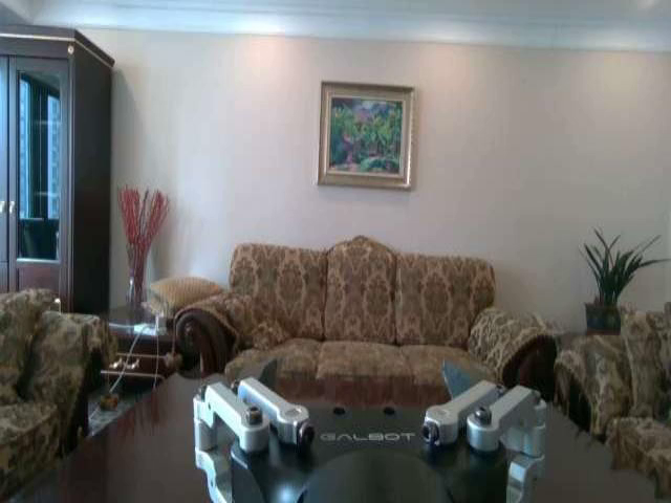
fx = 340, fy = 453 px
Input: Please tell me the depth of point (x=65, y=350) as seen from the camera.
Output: 1.50 m from the camera.
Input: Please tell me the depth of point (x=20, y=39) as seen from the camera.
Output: 2.47 m from the camera.
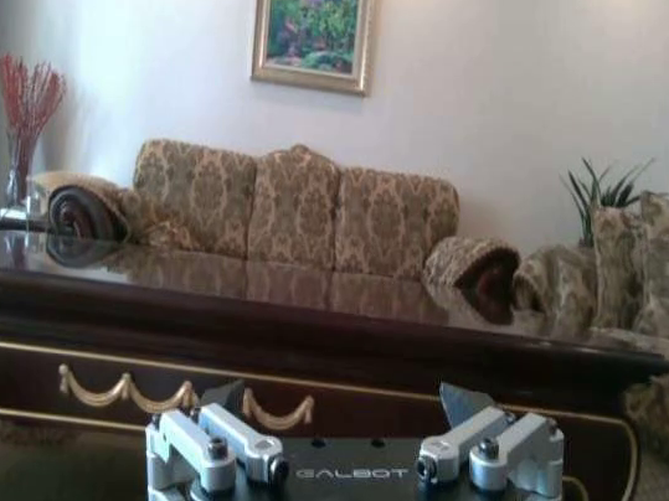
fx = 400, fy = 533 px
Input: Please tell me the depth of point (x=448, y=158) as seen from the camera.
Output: 2.86 m from the camera.
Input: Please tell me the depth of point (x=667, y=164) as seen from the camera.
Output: 2.94 m from the camera.
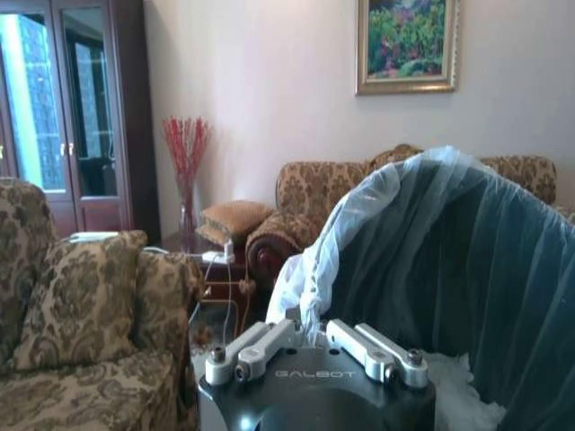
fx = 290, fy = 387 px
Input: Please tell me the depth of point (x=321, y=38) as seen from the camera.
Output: 2.42 m from the camera.
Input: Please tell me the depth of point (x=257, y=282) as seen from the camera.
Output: 1.77 m from the camera.
